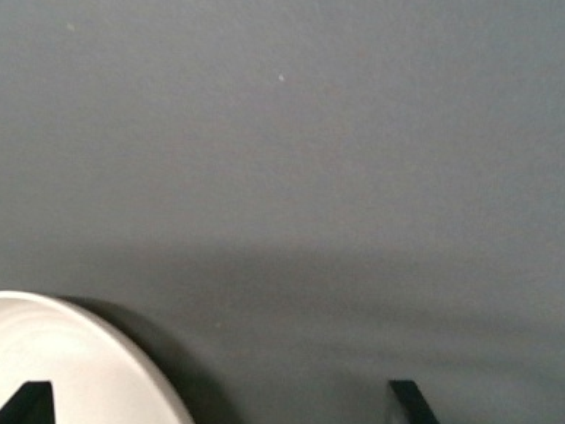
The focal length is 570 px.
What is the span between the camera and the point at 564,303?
7.98 inches

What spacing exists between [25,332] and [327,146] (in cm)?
19.0

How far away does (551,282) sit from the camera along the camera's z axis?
0.203m

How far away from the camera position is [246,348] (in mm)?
253

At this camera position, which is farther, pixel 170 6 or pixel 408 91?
pixel 170 6

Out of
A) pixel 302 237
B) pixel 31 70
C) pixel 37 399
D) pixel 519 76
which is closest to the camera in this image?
pixel 37 399

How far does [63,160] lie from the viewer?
0.892 feet

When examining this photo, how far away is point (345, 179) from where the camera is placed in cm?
22.3

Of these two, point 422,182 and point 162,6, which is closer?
point 422,182

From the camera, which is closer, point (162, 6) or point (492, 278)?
point (492, 278)

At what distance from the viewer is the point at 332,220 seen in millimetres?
228

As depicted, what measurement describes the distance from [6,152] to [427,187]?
21.1 cm

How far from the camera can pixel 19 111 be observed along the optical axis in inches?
10.91

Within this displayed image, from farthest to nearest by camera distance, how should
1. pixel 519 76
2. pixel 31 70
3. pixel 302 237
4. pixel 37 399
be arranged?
pixel 31 70, pixel 302 237, pixel 519 76, pixel 37 399

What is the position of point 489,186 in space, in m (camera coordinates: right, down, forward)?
(0.073, -0.009, 0.204)

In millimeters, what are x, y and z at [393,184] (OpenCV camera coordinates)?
(42, -10, 217)

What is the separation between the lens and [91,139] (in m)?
0.264

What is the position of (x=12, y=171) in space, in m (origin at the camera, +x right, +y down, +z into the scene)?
(-0.141, -0.021, 0.286)

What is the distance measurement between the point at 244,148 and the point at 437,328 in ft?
0.342

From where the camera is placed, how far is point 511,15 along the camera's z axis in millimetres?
193

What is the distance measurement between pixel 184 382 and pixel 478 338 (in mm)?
135
